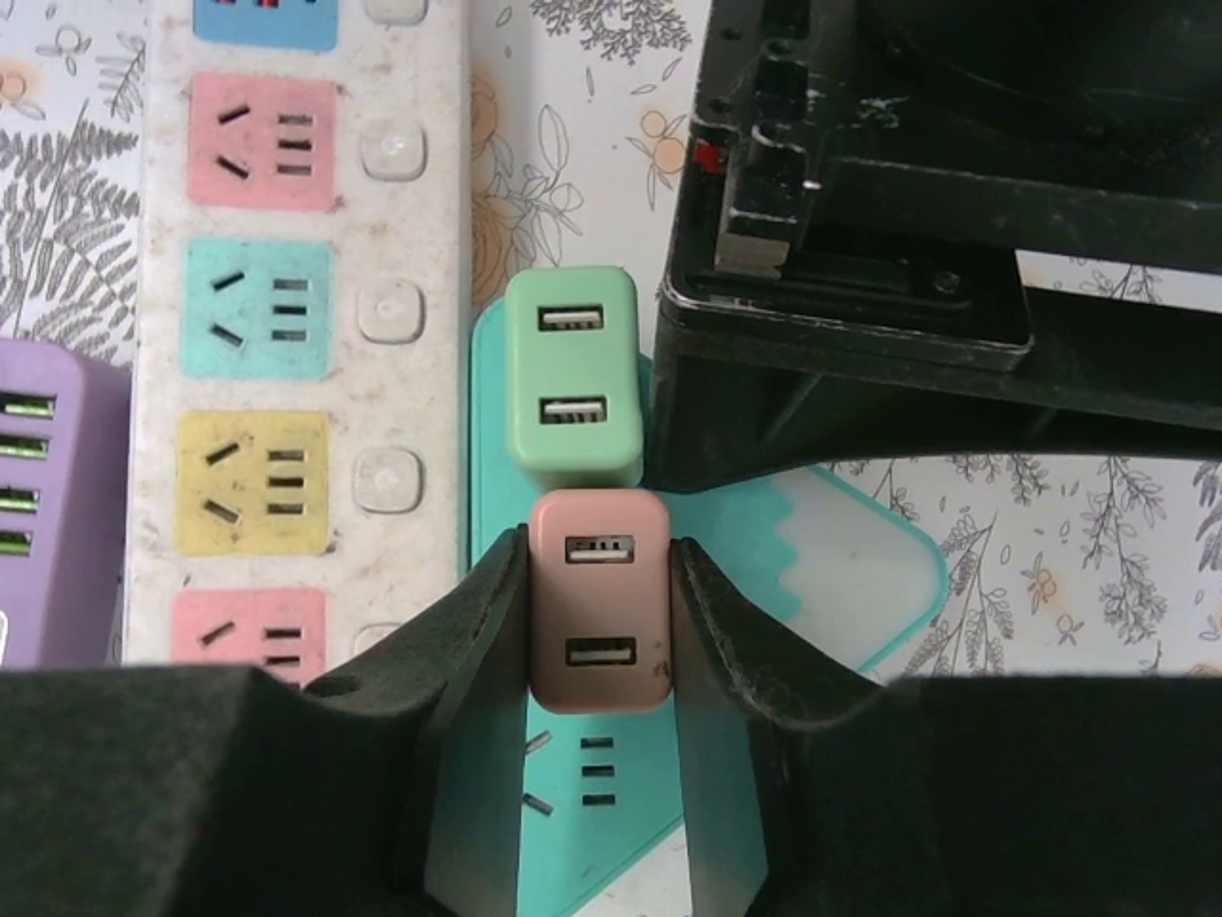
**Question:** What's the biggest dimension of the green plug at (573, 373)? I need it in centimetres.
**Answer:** 4.1 cm

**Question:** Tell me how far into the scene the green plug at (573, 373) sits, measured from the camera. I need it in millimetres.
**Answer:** 137 mm

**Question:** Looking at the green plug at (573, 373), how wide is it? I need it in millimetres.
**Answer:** 25 mm

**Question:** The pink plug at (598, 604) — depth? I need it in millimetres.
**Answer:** 133 mm

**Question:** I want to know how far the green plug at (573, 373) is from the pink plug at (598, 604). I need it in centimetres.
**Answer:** 4.2 cm

